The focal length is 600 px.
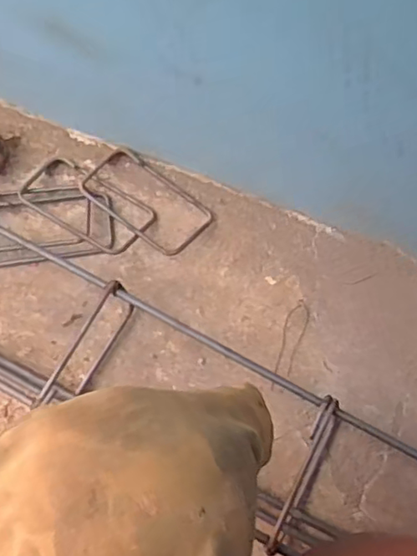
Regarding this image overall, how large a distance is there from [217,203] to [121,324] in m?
0.182

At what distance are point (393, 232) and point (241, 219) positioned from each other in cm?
17.1

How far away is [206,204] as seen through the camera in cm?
71.2

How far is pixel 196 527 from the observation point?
0.224 meters

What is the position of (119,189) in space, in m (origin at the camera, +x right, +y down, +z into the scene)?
(-0.104, -0.104, 0.717)

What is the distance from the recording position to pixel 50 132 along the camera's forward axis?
757 millimetres

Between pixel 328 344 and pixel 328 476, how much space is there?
13.6 cm

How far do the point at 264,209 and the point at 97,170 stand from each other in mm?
207

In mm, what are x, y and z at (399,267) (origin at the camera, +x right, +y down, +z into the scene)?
(210, -11, 652)

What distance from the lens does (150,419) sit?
250 millimetres

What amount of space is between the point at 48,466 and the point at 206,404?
81mm

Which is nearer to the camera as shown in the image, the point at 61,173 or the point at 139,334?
the point at 139,334

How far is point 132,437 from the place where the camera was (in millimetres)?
236

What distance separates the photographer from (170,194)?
70.8 centimetres

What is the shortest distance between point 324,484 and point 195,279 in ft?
0.846

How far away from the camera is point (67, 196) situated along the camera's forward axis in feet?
2.360

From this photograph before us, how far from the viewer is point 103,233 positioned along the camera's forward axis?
693mm

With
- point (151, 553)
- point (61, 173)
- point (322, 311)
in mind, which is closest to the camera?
point (151, 553)

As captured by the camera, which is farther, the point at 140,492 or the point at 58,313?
the point at 58,313

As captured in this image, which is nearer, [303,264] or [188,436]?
[188,436]

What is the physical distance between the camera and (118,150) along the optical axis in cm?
72.5

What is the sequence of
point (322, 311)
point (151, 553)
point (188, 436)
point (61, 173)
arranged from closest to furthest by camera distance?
point (151, 553) → point (188, 436) → point (322, 311) → point (61, 173)

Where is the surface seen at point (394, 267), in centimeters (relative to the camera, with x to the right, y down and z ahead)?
(20.5, -1.1, 65.1)
